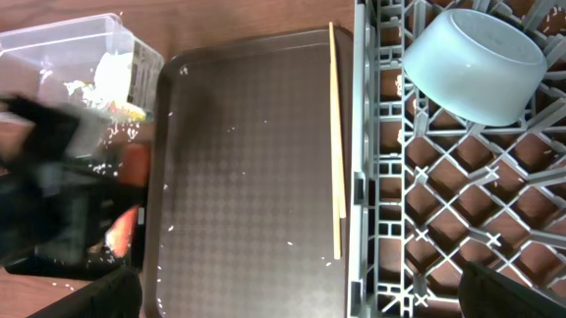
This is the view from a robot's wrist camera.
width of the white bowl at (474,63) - 10.1 centimetres
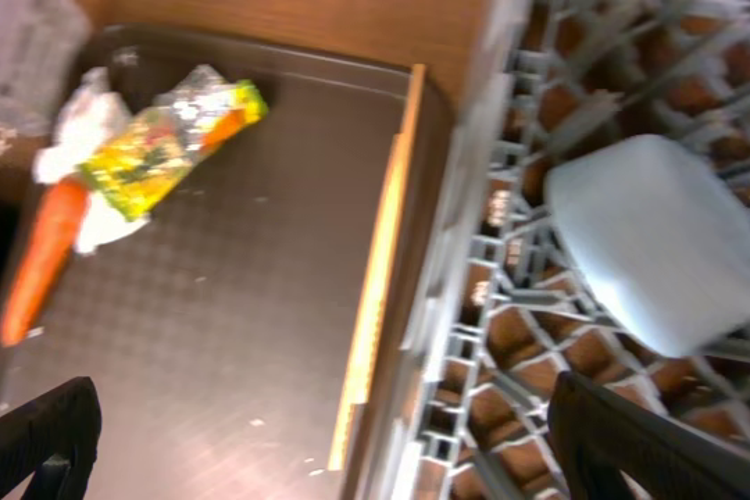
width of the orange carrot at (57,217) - 2.7 centimetres
